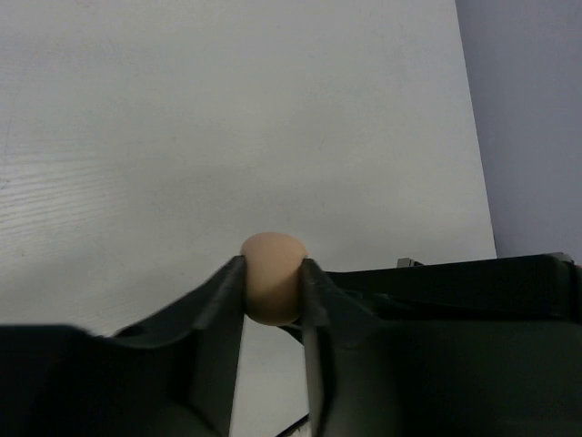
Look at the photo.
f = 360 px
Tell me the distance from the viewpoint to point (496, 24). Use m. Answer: 0.634
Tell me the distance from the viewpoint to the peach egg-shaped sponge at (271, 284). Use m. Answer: 0.131
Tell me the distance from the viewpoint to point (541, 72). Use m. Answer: 0.598
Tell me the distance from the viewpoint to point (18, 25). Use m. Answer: 0.256
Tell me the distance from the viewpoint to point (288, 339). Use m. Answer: 0.381
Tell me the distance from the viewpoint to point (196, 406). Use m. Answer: 0.068
